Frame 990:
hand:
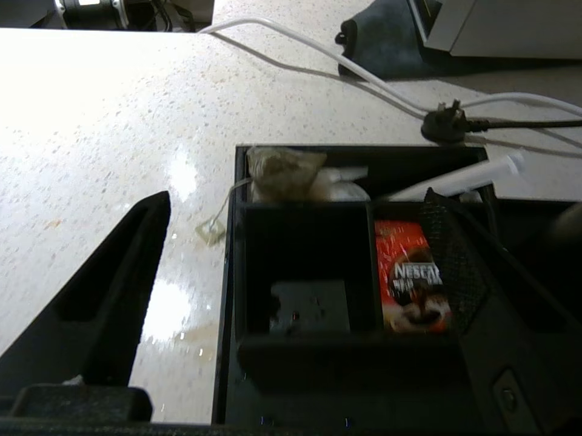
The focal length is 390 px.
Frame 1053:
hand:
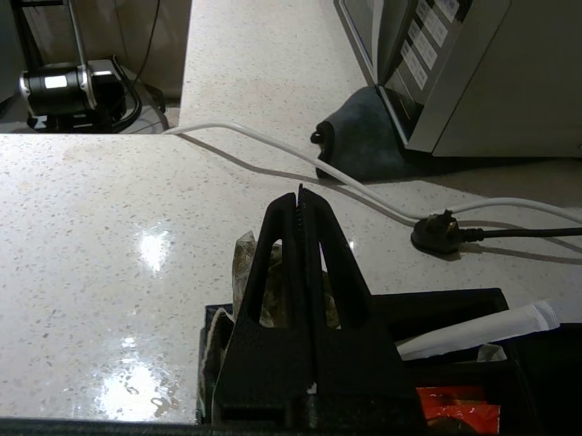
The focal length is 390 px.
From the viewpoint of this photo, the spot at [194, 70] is 19 inches away.
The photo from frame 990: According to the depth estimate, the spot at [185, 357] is 11 inches from the camera.
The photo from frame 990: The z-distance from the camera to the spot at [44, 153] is 13 inches.
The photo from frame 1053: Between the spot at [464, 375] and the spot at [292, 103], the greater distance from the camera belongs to the spot at [292, 103].
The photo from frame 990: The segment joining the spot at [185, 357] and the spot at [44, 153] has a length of 9 inches.
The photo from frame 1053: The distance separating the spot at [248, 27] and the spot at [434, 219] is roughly 16 inches.
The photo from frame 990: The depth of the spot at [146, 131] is 14 inches.
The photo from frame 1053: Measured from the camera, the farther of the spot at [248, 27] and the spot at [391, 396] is the spot at [248, 27].
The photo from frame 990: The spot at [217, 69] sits 16 inches from the camera.
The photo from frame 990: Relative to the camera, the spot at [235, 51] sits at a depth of 17 inches.
